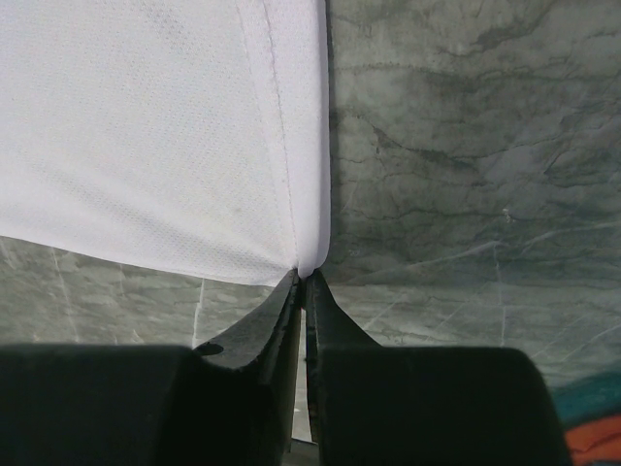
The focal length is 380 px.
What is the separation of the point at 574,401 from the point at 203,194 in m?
0.18

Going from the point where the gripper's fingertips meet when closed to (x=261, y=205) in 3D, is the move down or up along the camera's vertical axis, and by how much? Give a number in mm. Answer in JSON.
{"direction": "up", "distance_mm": 27}

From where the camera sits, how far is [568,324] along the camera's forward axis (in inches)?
5.35

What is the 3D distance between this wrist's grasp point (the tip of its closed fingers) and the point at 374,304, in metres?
0.03

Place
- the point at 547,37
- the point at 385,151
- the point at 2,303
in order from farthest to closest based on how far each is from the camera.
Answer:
the point at 2,303, the point at 385,151, the point at 547,37

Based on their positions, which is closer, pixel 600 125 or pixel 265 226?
pixel 600 125

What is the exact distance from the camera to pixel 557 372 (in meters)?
0.16

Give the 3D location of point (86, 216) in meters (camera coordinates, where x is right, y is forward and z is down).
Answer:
(-0.094, 0.154, -0.006)

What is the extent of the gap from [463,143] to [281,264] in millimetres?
80

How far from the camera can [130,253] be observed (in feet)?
0.55

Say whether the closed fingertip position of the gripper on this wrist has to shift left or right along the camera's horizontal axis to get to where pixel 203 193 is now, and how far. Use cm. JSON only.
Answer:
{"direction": "left", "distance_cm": 3.3}

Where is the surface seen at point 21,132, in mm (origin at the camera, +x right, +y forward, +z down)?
(-100, 127, -33)

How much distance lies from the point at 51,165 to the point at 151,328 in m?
0.12

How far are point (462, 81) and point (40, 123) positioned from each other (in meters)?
0.13

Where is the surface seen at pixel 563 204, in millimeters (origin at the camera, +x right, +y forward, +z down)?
(66, 101, -7)

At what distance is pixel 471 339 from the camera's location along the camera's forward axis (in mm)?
156

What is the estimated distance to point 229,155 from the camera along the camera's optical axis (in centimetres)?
11.4

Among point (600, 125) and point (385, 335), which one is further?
point (385, 335)

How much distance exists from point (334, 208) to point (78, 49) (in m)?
0.08

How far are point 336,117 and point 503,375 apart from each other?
0.08 m

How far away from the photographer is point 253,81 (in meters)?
0.10

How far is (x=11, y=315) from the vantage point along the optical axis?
0.27m

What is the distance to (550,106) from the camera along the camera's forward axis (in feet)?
0.28

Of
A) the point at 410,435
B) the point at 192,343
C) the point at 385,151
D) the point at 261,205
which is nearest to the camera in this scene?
the point at 410,435

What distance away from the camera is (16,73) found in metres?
0.11

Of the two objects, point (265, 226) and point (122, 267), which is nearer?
point (265, 226)

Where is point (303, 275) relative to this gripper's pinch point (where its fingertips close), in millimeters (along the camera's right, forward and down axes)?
(0, -9, -2)
